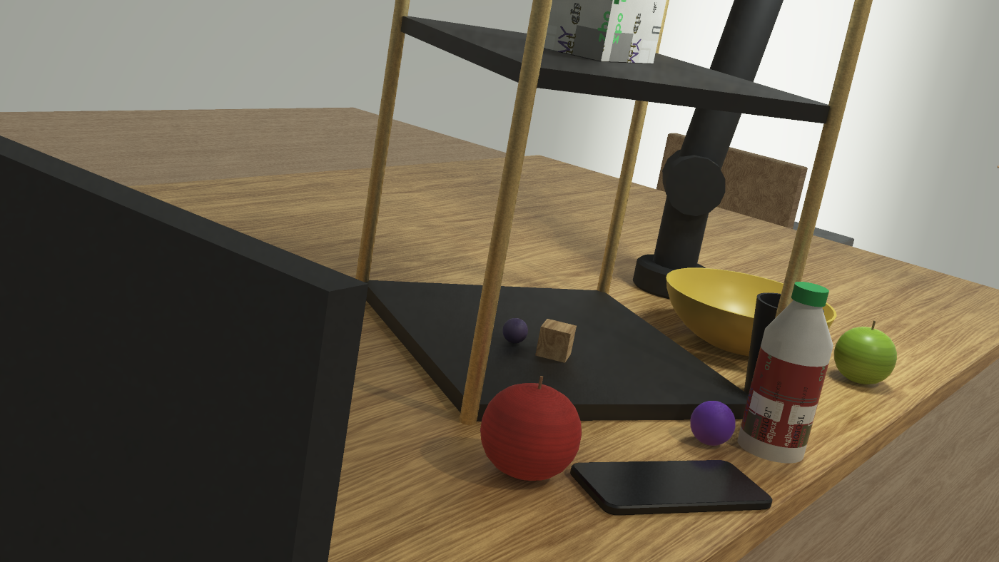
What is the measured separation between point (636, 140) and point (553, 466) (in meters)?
0.572

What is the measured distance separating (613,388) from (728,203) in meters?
2.750

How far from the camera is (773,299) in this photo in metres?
1.190

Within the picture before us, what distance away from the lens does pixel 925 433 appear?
3.357 metres

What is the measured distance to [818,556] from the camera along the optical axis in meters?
2.500

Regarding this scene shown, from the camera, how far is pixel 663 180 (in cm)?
149.2

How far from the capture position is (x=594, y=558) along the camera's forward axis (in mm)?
806

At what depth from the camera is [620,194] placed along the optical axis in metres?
1.367

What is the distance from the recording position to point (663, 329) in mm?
1350

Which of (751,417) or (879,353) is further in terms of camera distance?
(879,353)

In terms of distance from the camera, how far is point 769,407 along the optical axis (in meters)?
1.018

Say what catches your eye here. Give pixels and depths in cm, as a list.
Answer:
- phone [669,487]: 91.8 cm

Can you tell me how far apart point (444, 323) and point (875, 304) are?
0.741 metres

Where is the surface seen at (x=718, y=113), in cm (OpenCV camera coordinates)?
(27.0, -20.7, 143.1)

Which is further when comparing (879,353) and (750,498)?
(879,353)

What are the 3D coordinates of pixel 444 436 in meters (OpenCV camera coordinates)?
(-0.046, 0.128, 0.957)

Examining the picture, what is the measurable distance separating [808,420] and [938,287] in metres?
0.906

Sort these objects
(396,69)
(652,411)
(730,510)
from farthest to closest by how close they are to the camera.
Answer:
(396,69) → (652,411) → (730,510)
